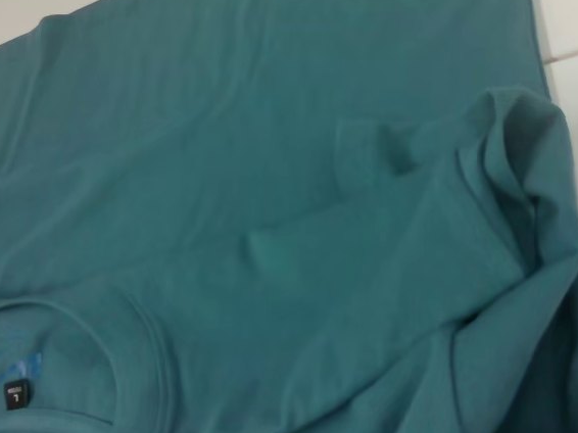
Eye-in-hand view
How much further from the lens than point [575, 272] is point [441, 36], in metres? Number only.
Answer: 0.093
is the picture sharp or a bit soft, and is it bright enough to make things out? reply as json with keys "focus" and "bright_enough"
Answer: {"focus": "a bit soft", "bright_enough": true}
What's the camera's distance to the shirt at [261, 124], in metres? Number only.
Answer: 0.344
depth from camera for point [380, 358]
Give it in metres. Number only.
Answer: 0.241
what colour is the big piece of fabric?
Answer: it's a teal, blue-green colour.
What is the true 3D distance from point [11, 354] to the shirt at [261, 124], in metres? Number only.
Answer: 0.185
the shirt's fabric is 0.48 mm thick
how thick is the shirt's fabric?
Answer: the shirt's fabric is 0.48 mm thick.
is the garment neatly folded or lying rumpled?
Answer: lying rumpled
